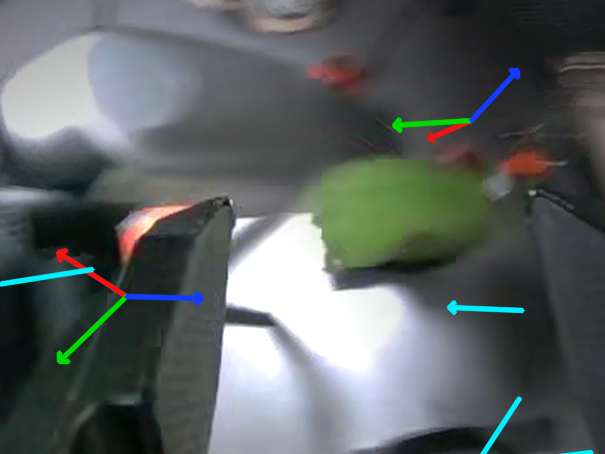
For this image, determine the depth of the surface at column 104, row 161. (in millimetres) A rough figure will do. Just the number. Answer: 266
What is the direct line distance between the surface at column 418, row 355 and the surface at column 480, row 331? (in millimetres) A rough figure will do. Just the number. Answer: 87
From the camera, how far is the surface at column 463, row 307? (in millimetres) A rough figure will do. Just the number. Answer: 874
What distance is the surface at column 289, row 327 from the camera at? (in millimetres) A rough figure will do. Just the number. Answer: 930
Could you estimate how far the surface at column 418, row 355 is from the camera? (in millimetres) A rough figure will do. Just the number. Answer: 883
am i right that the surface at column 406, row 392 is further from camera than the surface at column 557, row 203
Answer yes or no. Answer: yes
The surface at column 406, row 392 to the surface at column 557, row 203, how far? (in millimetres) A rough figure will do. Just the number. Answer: 816
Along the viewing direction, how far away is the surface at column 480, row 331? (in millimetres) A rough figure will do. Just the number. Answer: 865
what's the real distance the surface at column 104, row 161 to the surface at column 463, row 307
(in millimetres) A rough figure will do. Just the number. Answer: 685
